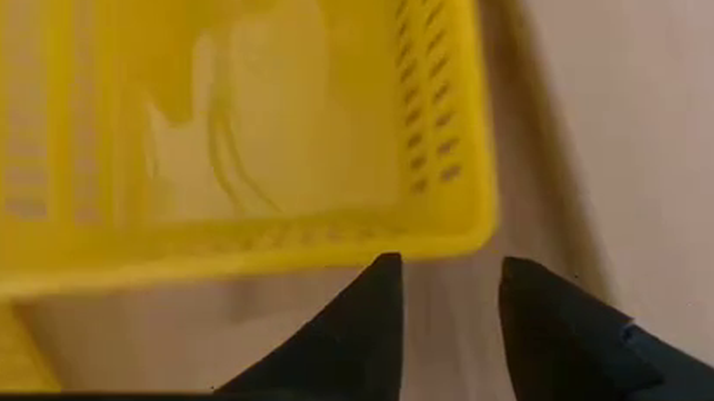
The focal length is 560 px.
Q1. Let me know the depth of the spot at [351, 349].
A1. 3 inches

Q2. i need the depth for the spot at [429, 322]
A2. 7 inches

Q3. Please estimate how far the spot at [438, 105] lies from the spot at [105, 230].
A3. 4 inches

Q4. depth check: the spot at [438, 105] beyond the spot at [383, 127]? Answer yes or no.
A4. No

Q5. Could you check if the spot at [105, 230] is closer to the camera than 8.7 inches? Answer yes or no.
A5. Yes

